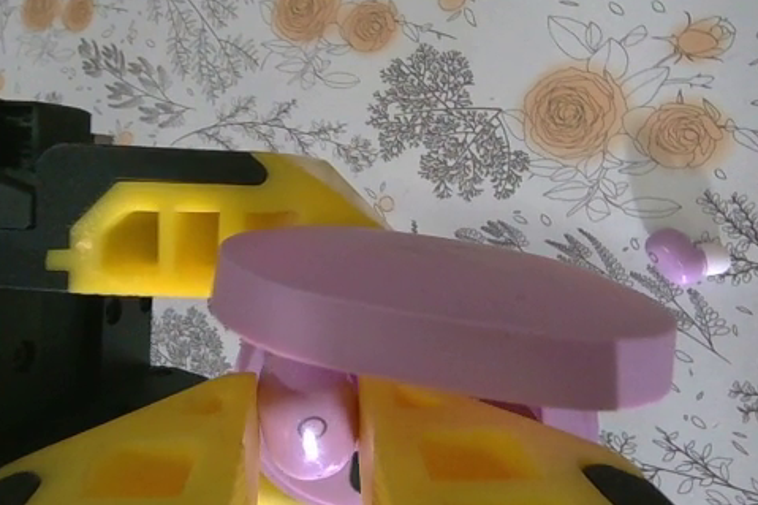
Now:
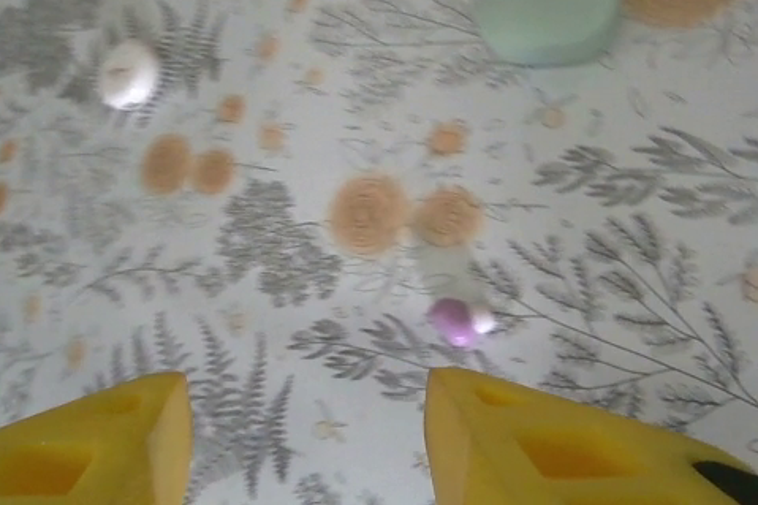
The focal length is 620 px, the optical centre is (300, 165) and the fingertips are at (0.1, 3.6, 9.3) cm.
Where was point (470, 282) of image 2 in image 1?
[699, 214]
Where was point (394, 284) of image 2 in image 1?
[597, 198]
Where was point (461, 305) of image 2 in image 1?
[682, 238]
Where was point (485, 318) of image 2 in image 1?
[715, 259]
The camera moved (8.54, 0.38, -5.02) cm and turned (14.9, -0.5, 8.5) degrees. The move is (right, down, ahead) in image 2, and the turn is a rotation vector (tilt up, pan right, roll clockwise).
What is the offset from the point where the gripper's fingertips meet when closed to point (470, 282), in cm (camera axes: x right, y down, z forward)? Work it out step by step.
Match in image 1: (699, 214)
Lens distortion: small
Corrected for the turn = (699, 214) rotated by (-14.9, 0.5, -8.5) degrees = (740, 319)
Disparity in x = 740 − 470 = 270 px
Pixels from centre = 740 − 300 = 440 px
Depth = (focal length × move right − pixels from centre × move ahead) / disparity = (620 × 8.54 − 440 × (-5.02)) / 270 = (5294.8 − (-2208.8)) / 270 = 7503.6 / 270 = 27.8 cm
Right of the camera = (x − centre x) × depth / focal length = (470 − 300) × 27.8 / 620 = 7.6 cm
Down from the camera = (y − centre y) × depth / focal length = (282 − 165) × 27.8 / 620 = 5.2 cm
Offset = (right, down, depth) − fingertips = (7.6, 5.2, 27.8) − (0.1, 3.6, 9.3) = (7.5, 1.6, 18.5) cm
Between the fingers? no
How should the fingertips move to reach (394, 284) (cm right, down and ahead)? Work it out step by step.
Match in image 1: (597, 198)
Lens distortion: small
Corrected for the turn = (597, 198) rotated by (-14.9, 0.5, -8.5) degrees = (630, 318)
Disparity in x = 630 − 394 = 236 px
Pixels from centre = 630 − 300 = 330 px
Depth = (focal length × move right − pixels from centre × move ahead) / disparity = (620 × 8.54 − 330 × (-5.02)) / 236 = (5294.8 − (-1656.6)) / 236 = 6951.4 / 236 = 29.5 cm
Right of the camera = (x − centre x) × depth / focal length = (394 − 300) × 29.5 / 620 = 4.5 cm
Down from the camera = (y − centre y) × depth / focal length = (284 − 165) × 29.5 / 620 = 5.7 cm
Offset = (right, down, depth) − fingertips = (4.5, 5.7, 29.5) − (0.1, 3.6, 9.3) = (4.4, 2.1, 20.2) cm
Between the fingers? no
